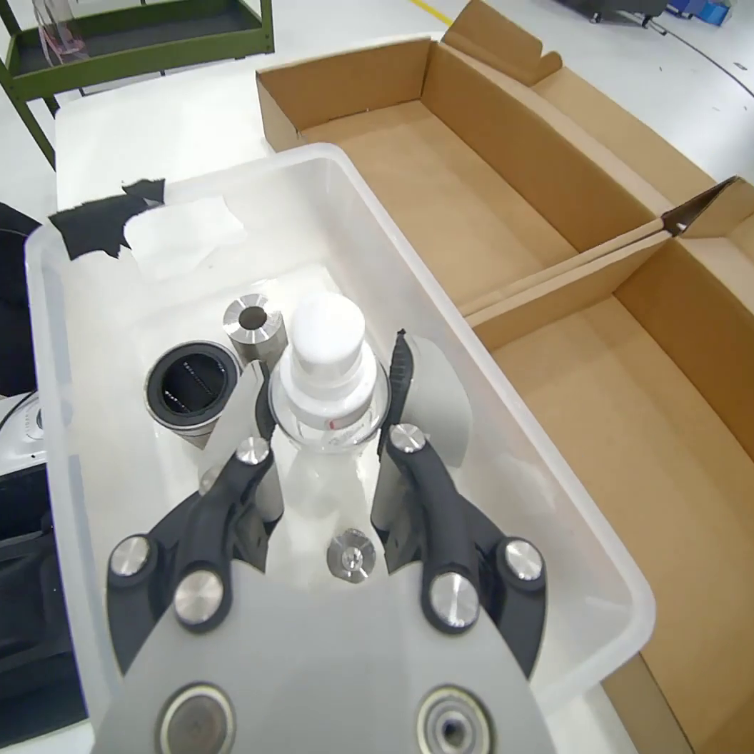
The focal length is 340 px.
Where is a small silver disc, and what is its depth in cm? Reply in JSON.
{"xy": [351, 555], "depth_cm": 17.8}
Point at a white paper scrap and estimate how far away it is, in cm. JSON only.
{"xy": [186, 235], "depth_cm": 22.5}
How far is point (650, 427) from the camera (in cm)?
23.9
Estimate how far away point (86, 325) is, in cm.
23.3
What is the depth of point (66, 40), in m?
0.766
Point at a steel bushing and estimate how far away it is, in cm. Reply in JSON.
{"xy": [253, 329], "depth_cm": 22.2}
